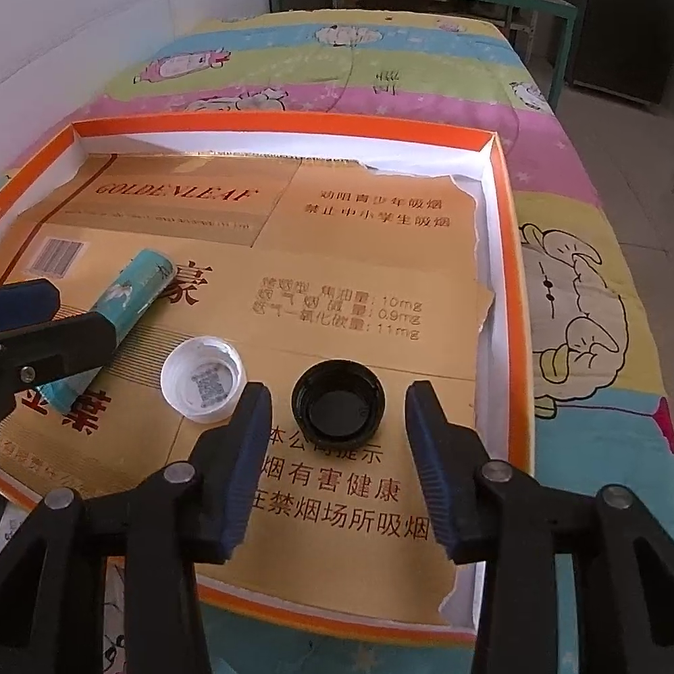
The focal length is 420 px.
Q1. If you listed the objects in the order a Hebrew reader scans a line, which comes last, the black cap near [340, 403] or the white cap near [201, 373]? Format: JSON
A1. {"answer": "the white cap"}

Q2. The white cap near [201, 373] would vanish from the frame earliest under a pan in which direction, right or left? Format: JSON
A2. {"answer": "right"}

